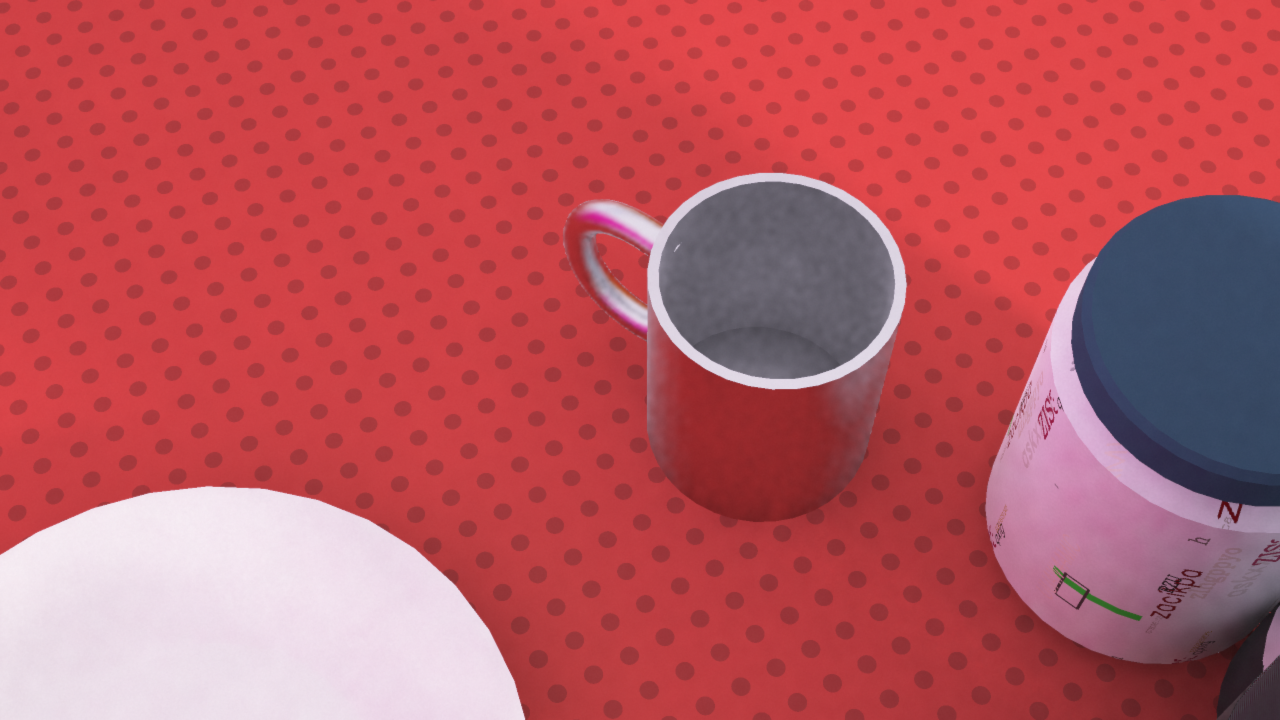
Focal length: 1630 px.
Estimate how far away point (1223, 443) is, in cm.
37.5
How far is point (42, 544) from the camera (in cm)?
46.4
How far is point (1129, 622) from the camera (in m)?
0.442
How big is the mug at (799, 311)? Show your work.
Real size ≈ 7.8 cm
Endpoints: (647, 379), (903, 265)
Size in pixels = √((903 − 647)² + (379 − 265)²) = 280 px
